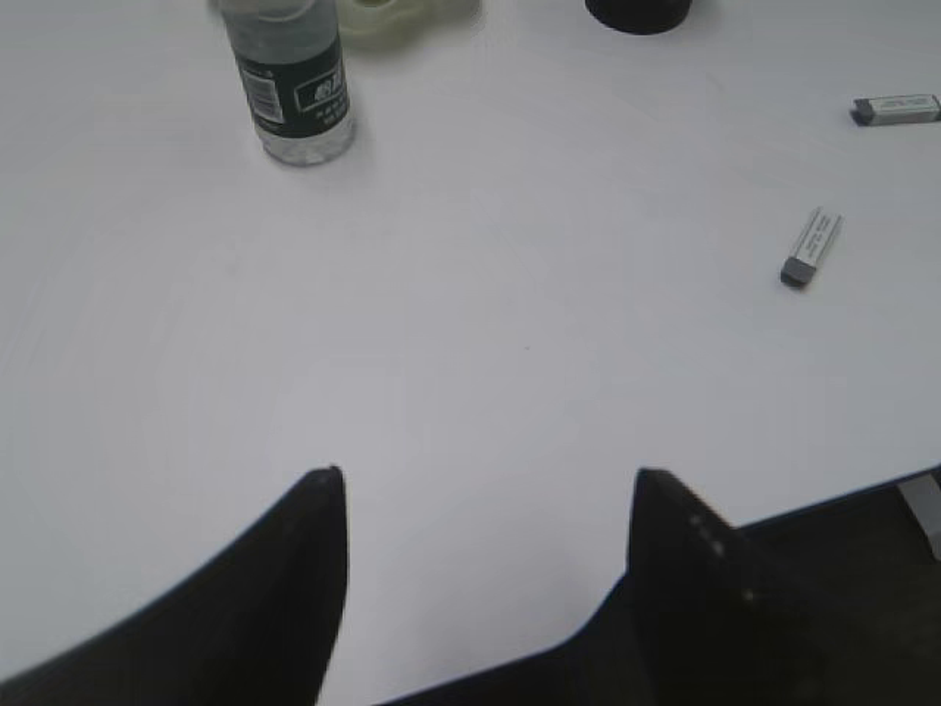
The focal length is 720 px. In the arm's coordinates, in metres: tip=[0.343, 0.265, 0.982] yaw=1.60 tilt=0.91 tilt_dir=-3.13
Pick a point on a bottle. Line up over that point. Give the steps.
Bottle: pixel (285, 40)
Where the gripper would land: (460, 668)
Offset right in the image: about -0.095 m
Offset up in the image: about 0.277 m
Image right, in the arm's axes = (cos(yaw), sin(yaw)) = (cos(1.60), sin(1.60)) = (-0.029, 1.000)
Image up, in the arm's axes = (-sin(yaw), cos(yaw)) = (-1.000, -0.029)
Move = offset right * image right + offset up * image up = -0.095 * (-0.029, 1.000) + 0.277 * (-1.000, -0.029) = (-0.274, -0.103) m
Goal = tip + move = (0.343, 0.265) + (-0.274, -0.103) = (0.069, 0.162) m
Length of the move = sqrt((-0.274)^2 + (-0.103)^2) = 0.293 m
Already lined up (within 0.02 m)? 0.293 >= 0.02, so no
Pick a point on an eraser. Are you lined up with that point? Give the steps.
Eraser: pixel (825, 224)
Where the gripper would land: (460, 668)
Offset right in the image: about 0.204 m
Offset up in the image: about 0.234 m
Image right, in the arm's axes = (cos(yaw), sin(yaw)) = (cos(1.60), sin(1.60)) = (-0.029, 1.000)
Image up, in the arm's axes = (-sin(yaw), cos(yaw)) = (-1.000, -0.029)
Move = offset right * image right + offset up * image up = 0.204 * (-0.029, 1.000) + 0.234 * (-1.000, -0.029) = (-0.240, 0.197) m
Goal = tip + move = (0.343, 0.265) + (-0.240, 0.197) = (0.103, 0.462) m
Length of the move = sqrt((-0.240)^2 + 0.197^2) = 0.310 m
Lined up (within 0.02 m)? 0.310 >= 0.02, so no
